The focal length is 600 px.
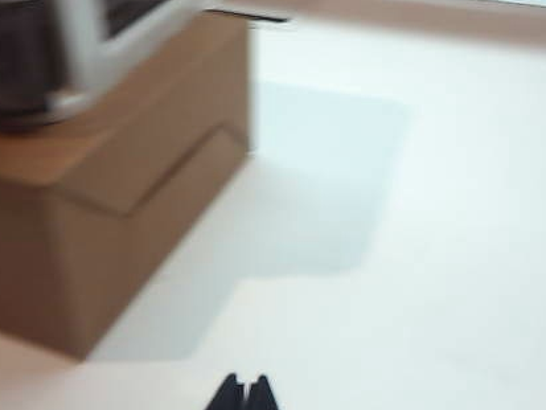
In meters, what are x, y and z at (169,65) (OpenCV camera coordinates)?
(-0.049, -0.066, 0.284)

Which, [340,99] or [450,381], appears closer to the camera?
[450,381]

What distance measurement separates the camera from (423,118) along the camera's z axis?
0.432 metres

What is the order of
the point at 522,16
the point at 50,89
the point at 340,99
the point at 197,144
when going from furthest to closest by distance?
the point at 522,16 → the point at 340,99 → the point at 197,144 → the point at 50,89

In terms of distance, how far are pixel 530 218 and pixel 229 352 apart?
0.626 ft

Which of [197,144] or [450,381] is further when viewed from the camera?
[197,144]

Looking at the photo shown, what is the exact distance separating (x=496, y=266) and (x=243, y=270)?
13.1cm

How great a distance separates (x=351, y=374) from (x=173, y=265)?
0.352 feet

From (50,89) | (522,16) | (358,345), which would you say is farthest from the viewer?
(522,16)

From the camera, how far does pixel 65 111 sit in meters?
0.244

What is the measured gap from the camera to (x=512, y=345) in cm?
27.2

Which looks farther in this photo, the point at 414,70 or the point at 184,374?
the point at 414,70

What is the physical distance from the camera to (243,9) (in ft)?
1.949

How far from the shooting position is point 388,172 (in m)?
0.377

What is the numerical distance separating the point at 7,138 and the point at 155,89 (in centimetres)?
6.4

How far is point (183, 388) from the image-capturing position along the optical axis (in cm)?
25.6

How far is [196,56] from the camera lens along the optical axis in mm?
292

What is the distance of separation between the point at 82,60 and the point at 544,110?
13.60 inches

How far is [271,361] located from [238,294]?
0.140 feet

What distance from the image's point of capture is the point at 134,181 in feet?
0.861

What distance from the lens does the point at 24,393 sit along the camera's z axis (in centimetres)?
25.5

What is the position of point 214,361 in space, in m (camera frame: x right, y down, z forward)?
(-0.025, 0.067, 0.266)

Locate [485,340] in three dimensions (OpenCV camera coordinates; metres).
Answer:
(0.097, 0.061, 0.274)
